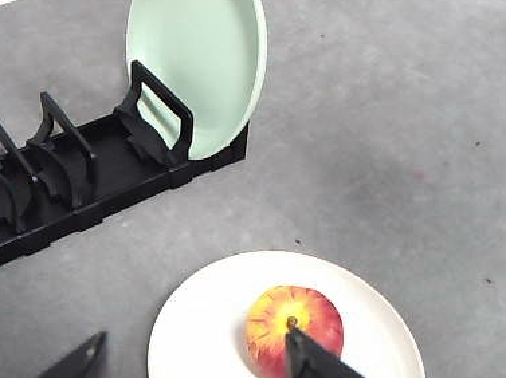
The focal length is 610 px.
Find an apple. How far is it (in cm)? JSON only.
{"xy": [285, 307], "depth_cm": 44.3}
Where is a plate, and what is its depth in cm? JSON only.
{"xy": [195, 18], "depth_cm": 58.6}
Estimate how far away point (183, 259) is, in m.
0.543
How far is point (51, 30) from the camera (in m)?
0.777
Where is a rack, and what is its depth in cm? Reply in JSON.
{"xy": [24, 196], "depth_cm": 55.7}
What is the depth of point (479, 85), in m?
0.717
